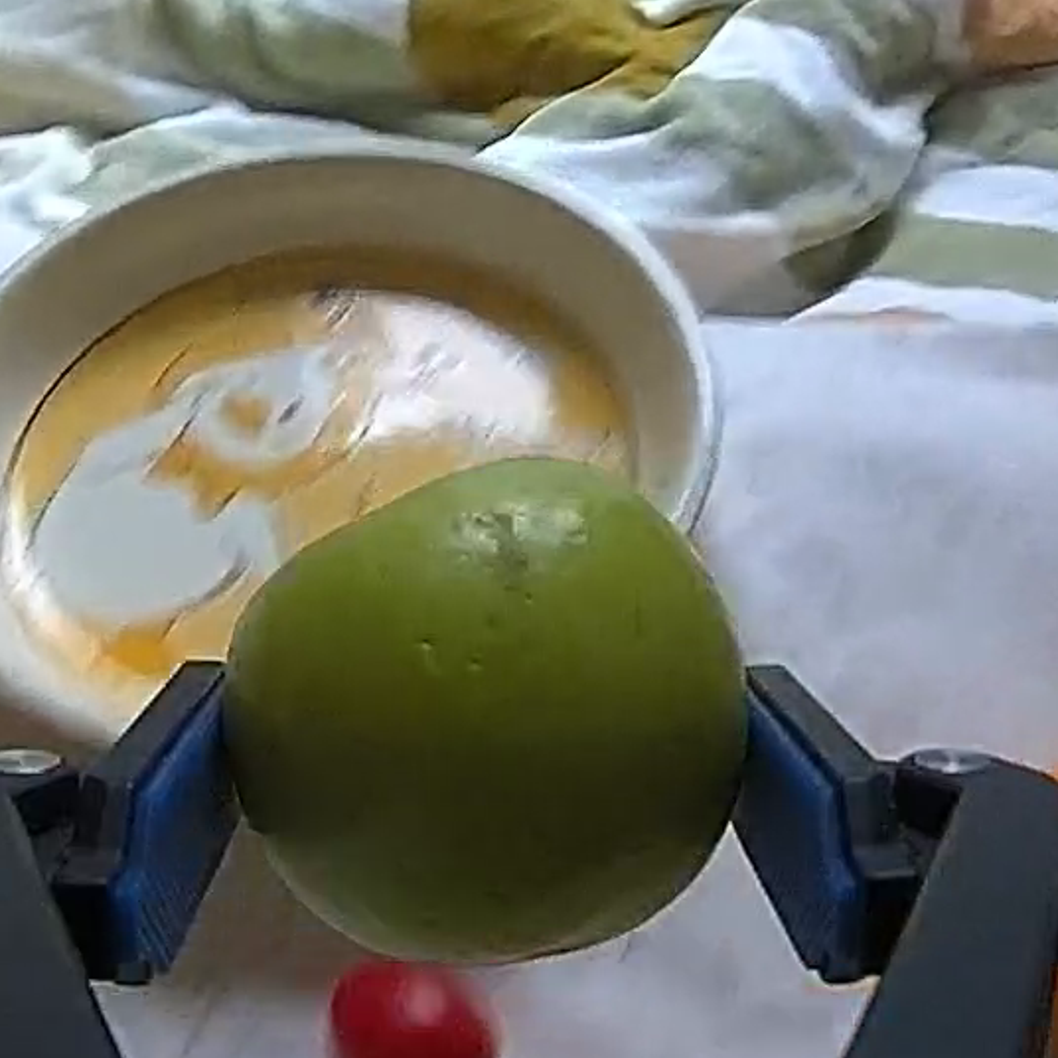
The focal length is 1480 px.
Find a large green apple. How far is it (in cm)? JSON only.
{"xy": [480, 703], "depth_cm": 11.2}
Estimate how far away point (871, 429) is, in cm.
36.5
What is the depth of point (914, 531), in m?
0.340
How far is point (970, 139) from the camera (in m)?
0.749
